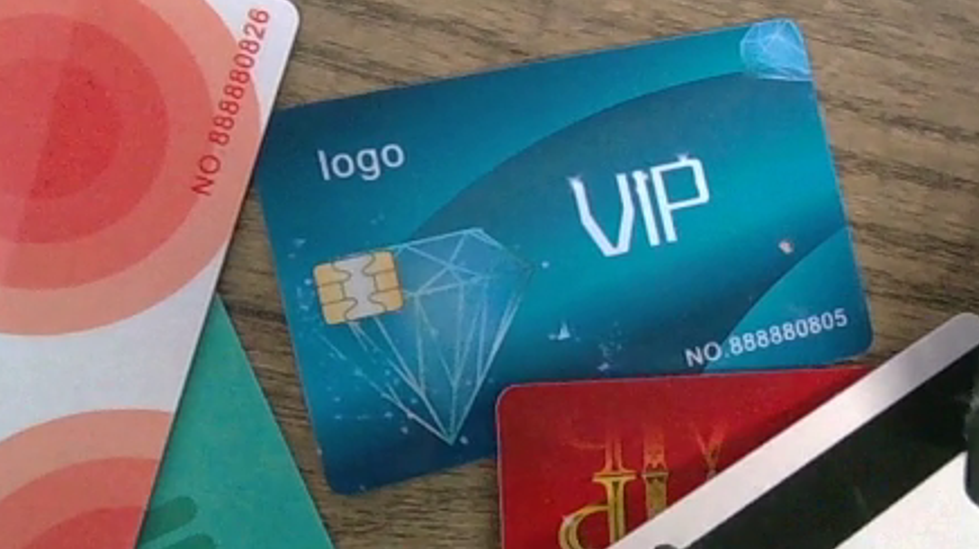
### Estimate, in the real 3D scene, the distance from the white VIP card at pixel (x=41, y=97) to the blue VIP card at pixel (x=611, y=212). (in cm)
~7.9 centimetres

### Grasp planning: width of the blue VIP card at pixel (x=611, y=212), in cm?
~4.6 centimetres

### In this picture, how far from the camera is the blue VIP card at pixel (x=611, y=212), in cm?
~13.0 centimetres

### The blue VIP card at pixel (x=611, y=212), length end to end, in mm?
~85 millimetres

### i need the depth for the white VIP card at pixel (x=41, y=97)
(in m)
~0.115 metres

